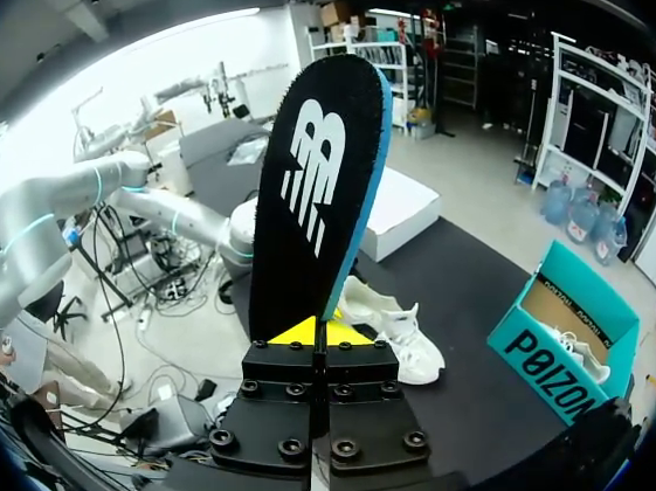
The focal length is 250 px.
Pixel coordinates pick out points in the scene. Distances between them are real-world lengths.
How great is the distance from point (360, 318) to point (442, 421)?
11.30 inches

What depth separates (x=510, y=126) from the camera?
355.0 cm

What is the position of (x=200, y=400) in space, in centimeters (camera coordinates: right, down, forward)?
(-68.5, 86.4, 103.0)

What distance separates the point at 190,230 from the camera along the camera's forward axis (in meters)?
0.556

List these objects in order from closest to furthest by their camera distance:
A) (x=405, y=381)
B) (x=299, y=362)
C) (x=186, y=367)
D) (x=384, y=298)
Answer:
(x=299, y=362), (x=405, y=381), (x=384, y=298), (x=186, y=367)

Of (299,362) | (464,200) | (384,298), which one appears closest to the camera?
(299,362)

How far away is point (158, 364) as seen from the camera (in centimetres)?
123.0

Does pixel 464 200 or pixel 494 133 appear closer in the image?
pixel 464 200

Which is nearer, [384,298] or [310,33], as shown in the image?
[384,298]

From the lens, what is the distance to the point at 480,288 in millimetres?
567

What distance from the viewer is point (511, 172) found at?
7.771 feet

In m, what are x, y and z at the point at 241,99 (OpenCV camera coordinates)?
(-1.416, -2.366, 3.370)

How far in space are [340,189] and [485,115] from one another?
5.667m

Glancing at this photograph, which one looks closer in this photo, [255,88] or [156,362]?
[156,362]

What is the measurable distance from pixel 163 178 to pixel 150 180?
43.2 cm

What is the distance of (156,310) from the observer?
154.8 cm

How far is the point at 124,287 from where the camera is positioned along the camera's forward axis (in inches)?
58.88

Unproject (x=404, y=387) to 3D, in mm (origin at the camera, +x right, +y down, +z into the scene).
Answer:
(155, 293, 430)

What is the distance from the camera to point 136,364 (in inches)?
47.53

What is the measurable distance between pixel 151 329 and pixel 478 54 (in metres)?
6.742

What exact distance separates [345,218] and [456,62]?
631.0cm

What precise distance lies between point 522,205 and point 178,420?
121.38 inches

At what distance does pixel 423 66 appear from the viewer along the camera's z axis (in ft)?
8.356
